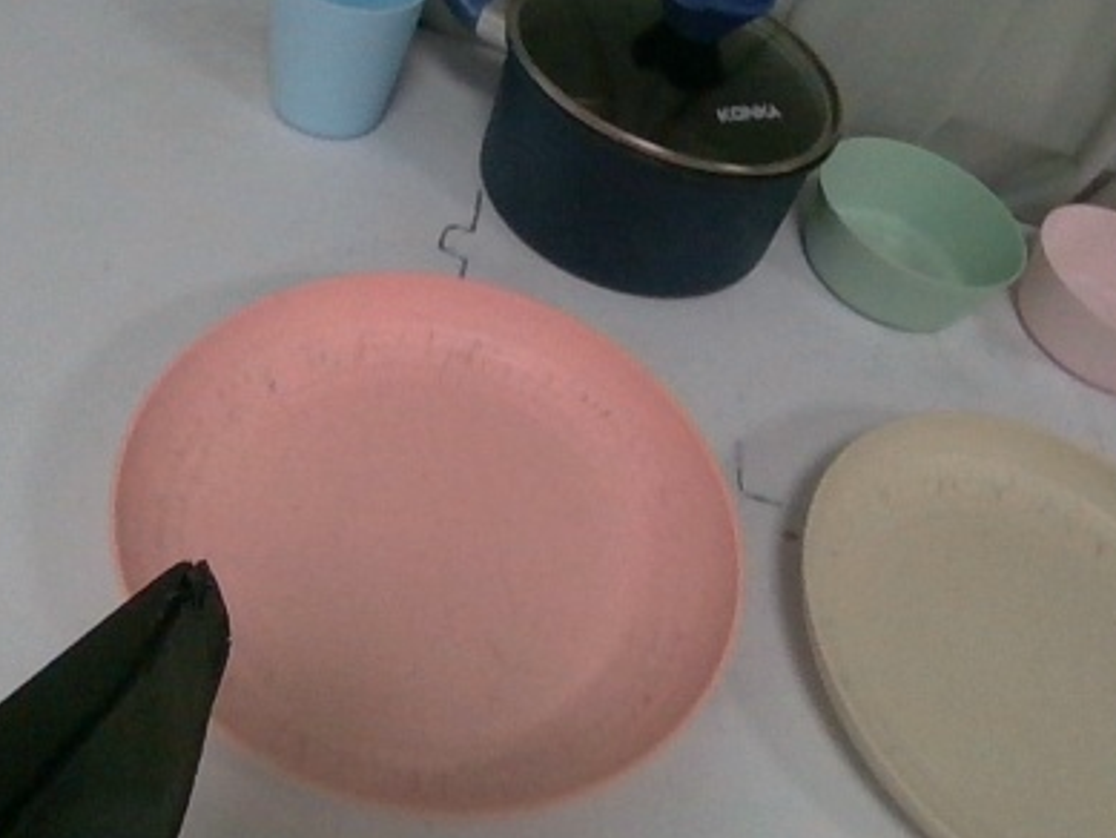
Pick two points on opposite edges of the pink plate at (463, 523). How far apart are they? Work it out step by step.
True size ≈ 21.5 cm
Edges: (273, 299), (595, 782)
Size in the image = √((595 - 273)² + (782 - 299)²) = 580 px
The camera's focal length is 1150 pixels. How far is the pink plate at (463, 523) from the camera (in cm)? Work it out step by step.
Depth = focal length × true size / size in the image = 1150 × 21.5 / 580 = 42.6 cm
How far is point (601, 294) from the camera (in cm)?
55.2
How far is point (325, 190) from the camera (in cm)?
54.5
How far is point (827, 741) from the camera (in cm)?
41.7
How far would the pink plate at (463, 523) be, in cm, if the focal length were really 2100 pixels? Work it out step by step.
Depth = focal length × true size / size in the image = 2100 × 21.5 / 580 = 77.8 cm
